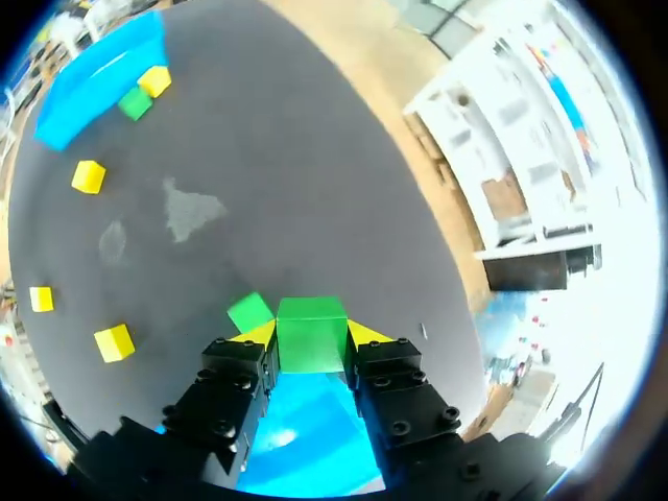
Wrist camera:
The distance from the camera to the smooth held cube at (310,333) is ninety-four millimetres.
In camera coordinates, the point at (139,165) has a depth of one hundred sixty-eight millimetres.
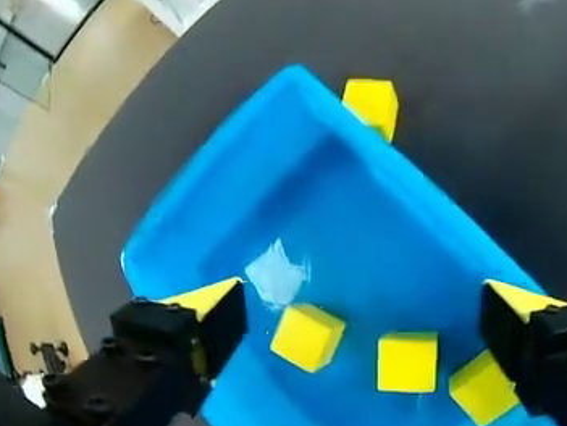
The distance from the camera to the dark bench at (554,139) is one hundred sixty millimetres.
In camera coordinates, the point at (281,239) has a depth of two hundred thirty-three millimetres.
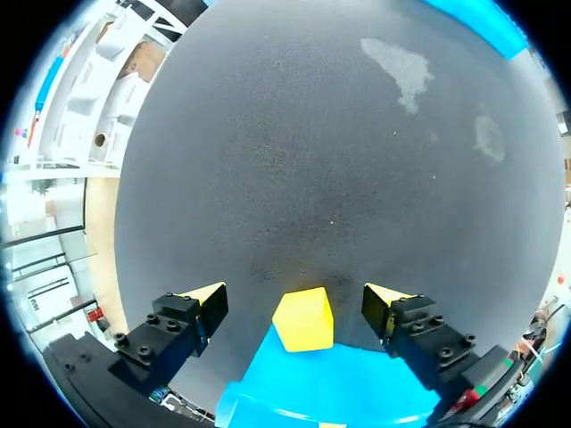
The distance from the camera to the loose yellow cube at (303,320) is ninety millimetres.
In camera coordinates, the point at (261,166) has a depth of one hundred fifteen millimetres.
